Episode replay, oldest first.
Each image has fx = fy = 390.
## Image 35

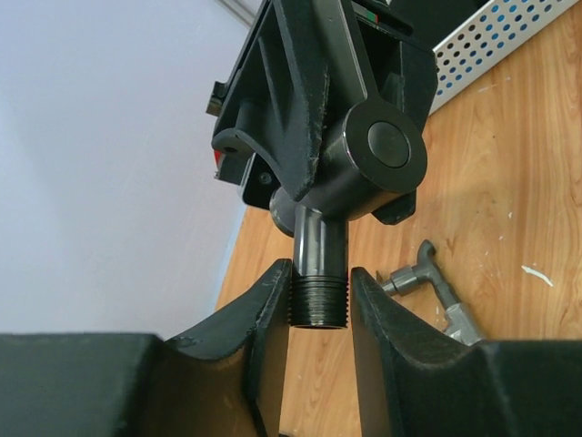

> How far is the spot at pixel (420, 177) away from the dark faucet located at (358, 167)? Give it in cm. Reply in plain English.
~2.2 cm
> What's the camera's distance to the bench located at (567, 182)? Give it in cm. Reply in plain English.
35.6 cm from the camera.
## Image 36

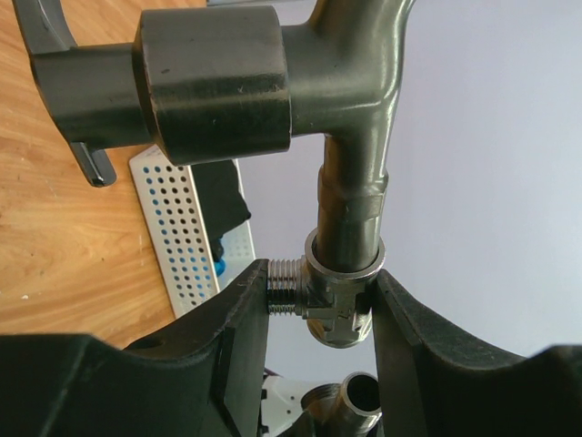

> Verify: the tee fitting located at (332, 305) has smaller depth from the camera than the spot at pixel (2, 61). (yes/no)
yes
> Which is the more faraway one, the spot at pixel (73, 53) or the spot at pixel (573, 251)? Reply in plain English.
The spot at pixel (573, 251), I'd say.
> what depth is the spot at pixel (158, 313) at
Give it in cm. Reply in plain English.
About 57.6 cm.
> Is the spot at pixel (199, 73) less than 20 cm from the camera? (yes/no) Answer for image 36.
yes
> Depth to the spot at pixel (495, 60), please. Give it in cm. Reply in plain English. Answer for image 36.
The spot at pixel (495, 60) sits about 80.0 cm away.
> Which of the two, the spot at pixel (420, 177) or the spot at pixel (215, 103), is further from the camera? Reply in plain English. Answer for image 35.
My answer is the spot at pixel (215, 103).
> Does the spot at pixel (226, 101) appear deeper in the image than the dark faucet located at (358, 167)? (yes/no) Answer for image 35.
yes
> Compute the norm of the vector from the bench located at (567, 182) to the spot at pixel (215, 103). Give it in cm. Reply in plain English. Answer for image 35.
~33.9 cm
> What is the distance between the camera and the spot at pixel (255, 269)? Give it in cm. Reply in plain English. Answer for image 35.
The camera is 73.1 cm from the spot at pixel (255, 269).
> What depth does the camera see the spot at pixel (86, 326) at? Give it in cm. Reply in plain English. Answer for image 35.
66.6 cm from the camera.
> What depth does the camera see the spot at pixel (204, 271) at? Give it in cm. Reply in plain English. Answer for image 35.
Approximately 79.9 cm.
